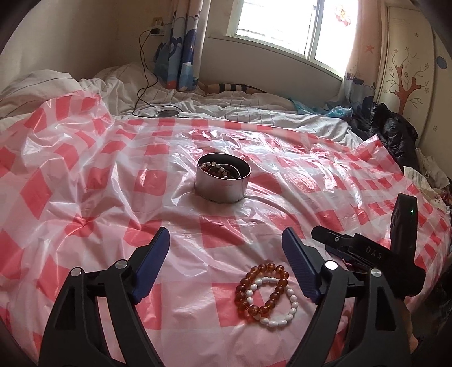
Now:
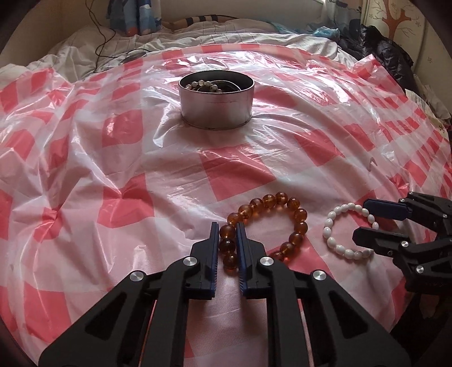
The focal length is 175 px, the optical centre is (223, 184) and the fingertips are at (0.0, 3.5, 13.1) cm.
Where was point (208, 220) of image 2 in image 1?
[195, 257]
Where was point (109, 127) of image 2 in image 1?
[141, 177]
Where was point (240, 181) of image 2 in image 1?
[221, 240]
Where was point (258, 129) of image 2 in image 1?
[245, 207]
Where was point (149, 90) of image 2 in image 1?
[175, 156]
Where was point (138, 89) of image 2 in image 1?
[167, 152]
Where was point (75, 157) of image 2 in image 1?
[112, 190]
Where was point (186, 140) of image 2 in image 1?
[193, 205]
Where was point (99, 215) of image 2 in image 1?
[124, 235]
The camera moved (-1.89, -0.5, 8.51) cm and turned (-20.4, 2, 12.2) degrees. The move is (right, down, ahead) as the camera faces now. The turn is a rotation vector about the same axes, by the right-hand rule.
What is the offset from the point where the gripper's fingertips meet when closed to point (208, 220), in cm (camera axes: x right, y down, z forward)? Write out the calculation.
Same point in image 1: (195, 257)
Lens distortion: too large to triangulate
Depth ≈ 13.0 cm
Right of the camera ≈ -1.2 cm
Down from the camera ≈ 2.8 cm
From the fingertips = (right, down, depth) − fingertips = (-1.2, 2.8, 13.0) − (0.0, 3.5, 13.1) = (-1.2, -0.7, -0.1) cm
Between the fingers? yes
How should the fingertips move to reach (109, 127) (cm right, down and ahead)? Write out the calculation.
Same point in image 1: (141, 177)
Lens distortion: too large to triangulate
Depth ≈ 18.0 cm
Right of the camera ≈ -14.7 cm
Down from the camera ≈ -7.3 cm
From the fingertips = (right, down, depth) − fingertips = (-14.7, -7.3, 18.0) − (0.0, 3.5, 13.1) = (-14.7, -10.8, 4.9) cm
Between the fingers? no
